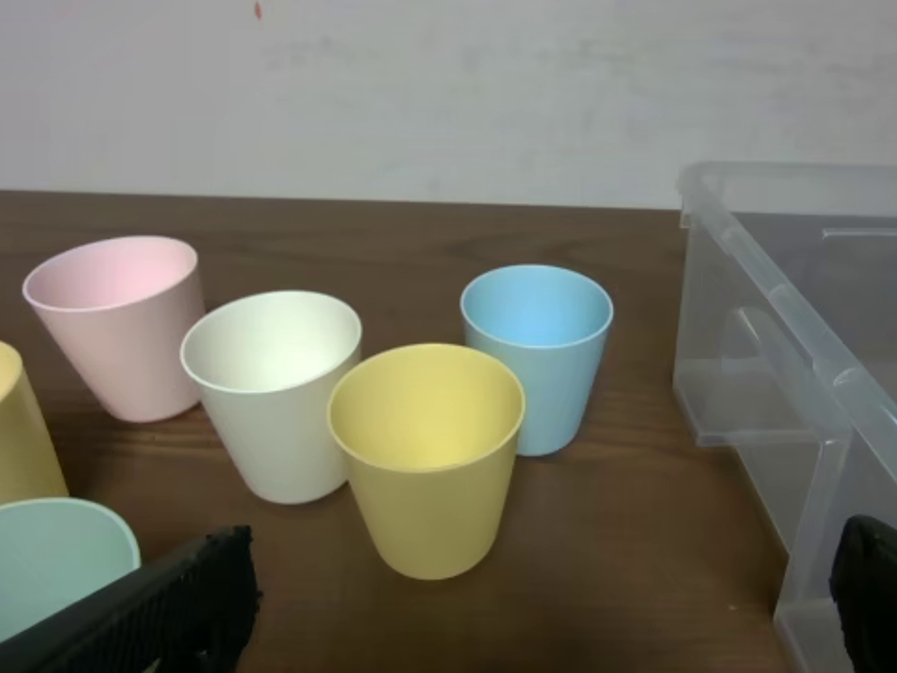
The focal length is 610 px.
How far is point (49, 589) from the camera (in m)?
0.209
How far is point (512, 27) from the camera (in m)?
0.513
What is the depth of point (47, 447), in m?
0.258
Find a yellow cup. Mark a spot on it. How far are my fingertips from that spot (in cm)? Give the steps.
Where the fingertips would meet: pixel (527, 552), depth ≈ 9.5 cm
Yellow cup: pixel (427, 404), depth ≈ 27.9 cm
Forward = object depth - fingertip depth = 27.9 - 9.5 = 18.4 cm
Right of the fingertips ≈ -4.8 cm
Down from the fingertips ≈ -0.3 cm
Distance = sqrt(forward^2 + right^2 + down^2) = sqrt(18.4^2 + (-4.8)^2 + (-0.3)^2) = 19.0 cm
